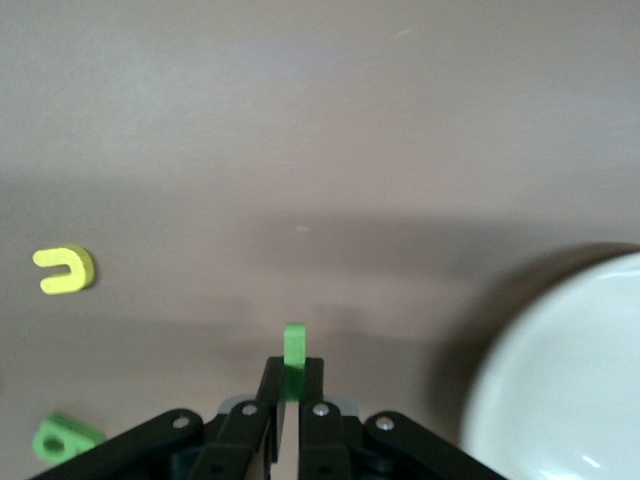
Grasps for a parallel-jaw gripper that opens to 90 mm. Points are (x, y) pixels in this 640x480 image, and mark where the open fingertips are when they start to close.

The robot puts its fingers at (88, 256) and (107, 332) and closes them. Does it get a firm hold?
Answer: No

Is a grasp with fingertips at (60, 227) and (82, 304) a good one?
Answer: Yes

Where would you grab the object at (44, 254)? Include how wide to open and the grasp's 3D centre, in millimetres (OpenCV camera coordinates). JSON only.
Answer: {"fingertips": [[26, 269], [114, 264]], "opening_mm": 46, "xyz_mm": [-131, 13, 199]}

